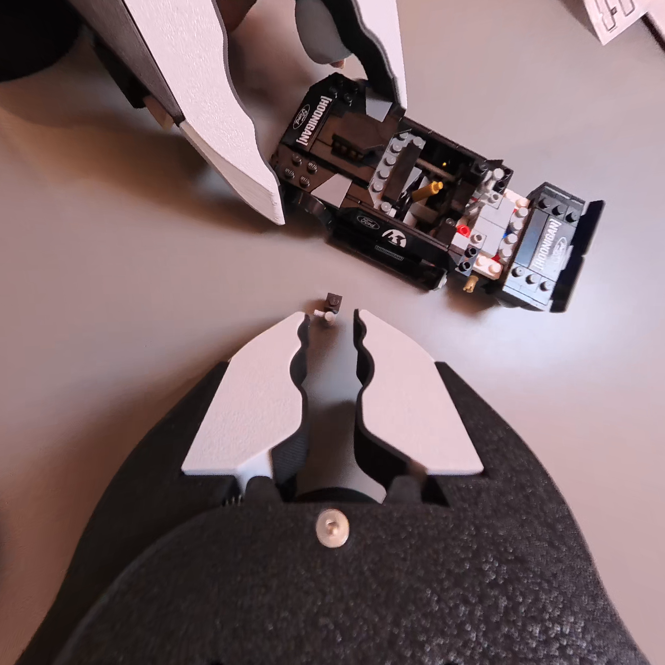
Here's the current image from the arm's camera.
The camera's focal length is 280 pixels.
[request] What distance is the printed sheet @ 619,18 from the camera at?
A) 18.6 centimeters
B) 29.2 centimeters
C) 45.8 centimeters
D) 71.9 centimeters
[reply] A
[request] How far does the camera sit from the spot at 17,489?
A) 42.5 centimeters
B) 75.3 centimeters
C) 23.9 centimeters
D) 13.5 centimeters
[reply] D
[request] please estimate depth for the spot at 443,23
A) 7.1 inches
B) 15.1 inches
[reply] A
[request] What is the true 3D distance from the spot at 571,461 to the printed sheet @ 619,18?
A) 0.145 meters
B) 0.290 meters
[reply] B
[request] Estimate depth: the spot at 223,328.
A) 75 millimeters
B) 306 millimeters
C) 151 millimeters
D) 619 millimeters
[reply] C
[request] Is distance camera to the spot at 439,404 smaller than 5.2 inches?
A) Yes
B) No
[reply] A
